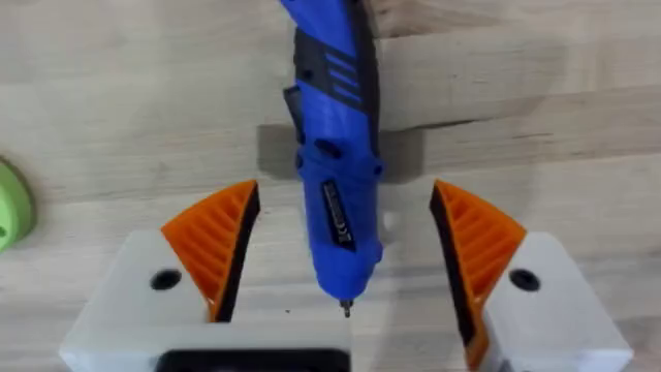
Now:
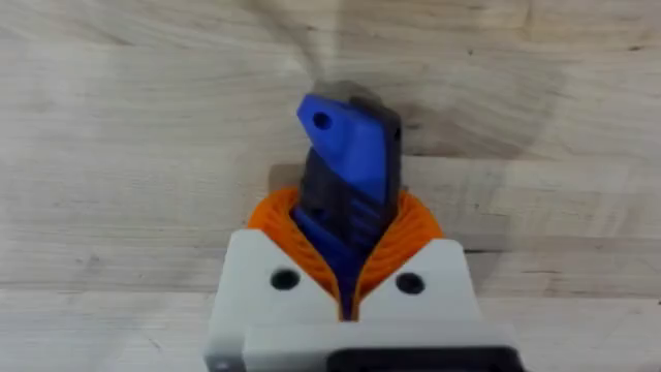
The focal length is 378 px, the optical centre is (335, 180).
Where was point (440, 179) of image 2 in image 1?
[416, 55]
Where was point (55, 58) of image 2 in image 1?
[124, 6]
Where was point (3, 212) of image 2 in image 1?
[100, 134]
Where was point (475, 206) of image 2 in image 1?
[452, 76]
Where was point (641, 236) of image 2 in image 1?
[621, 85]
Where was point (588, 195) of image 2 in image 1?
[555, 51]
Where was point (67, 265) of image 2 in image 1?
[144, 173]
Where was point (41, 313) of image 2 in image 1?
[130, 219]
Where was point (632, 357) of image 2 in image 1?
[653, 222]
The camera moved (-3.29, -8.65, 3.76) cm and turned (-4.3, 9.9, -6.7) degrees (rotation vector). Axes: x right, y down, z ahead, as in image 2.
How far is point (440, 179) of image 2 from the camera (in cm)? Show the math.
In image 1: (416, 55)
Lens distortion: small
With the camera's turn undone = (416, 55) rotated by (4.3, -9.9, 6.7) degrees = (366, 33)
Disparity in y = 33 − 179 = -146 px
Pixels from centre = 33 − 180 = -147 px
Depth = (focal length × move down − pixels from centre × move ahead) / disparity = (378 × (-8.65) − (-147) × 3.76) / (-146) = (-3269.7 − (-552.72)) / (-146) = -2716.98 / (-146) = 18.6 cm
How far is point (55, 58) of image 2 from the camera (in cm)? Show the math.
In image 1: (124, 6)
Lens distortion: small
With the camera's turn undone = (124, 6) rotated by (4.3, -9.9, 6.7) degrees = (45, -86)
Disparity in y = -86 − 58 = -144 px
Pixels from centre = -86 − 180 = -266 px
Depth = (focal length × move down − pixels from centre × move ahead) / disparity = (378 × (-8.65) − (-266) × 3.76) / (-144) = (-3269.7 − (-1000.16)) / (-144) = -2269.54 / (-144) = 15.8 cm
